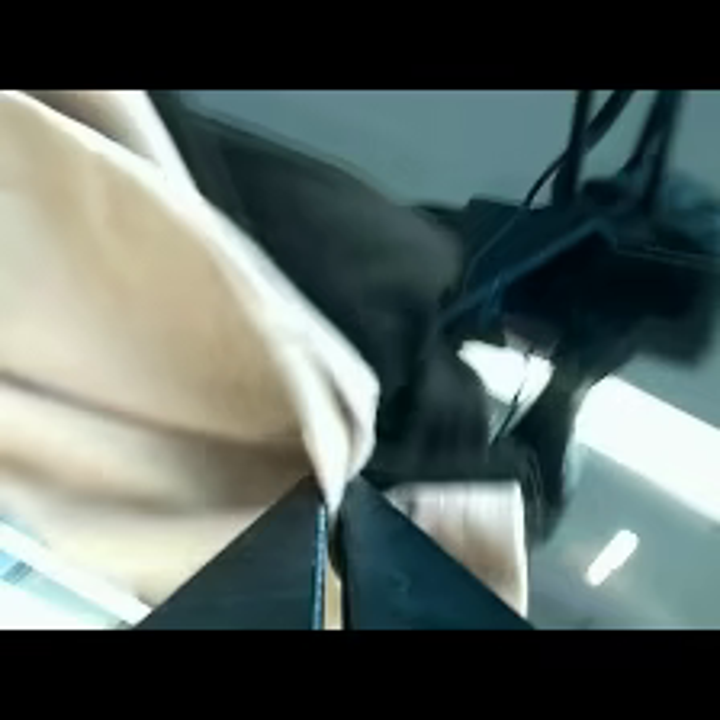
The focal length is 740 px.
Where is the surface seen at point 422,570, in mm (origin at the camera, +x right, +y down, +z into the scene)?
(17, 27, 115)

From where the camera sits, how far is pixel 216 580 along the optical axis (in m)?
0.11

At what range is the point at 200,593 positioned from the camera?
10.8cm

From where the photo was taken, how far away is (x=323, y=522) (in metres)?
0.14

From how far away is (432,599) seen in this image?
106 mm

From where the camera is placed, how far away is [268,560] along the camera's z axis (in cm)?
11.9

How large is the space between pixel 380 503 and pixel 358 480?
0.01 metres

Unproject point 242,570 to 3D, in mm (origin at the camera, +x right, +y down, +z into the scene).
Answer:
(-11, 27, 115)

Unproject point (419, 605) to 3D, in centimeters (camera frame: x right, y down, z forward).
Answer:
(1.5, 2.9, 10.4)

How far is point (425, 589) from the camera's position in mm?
109

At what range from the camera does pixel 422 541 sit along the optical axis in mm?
127

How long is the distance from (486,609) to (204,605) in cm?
4.0

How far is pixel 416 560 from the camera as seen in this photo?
119 millimetres

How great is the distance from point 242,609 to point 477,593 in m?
0.03

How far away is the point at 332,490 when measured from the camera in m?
0.15
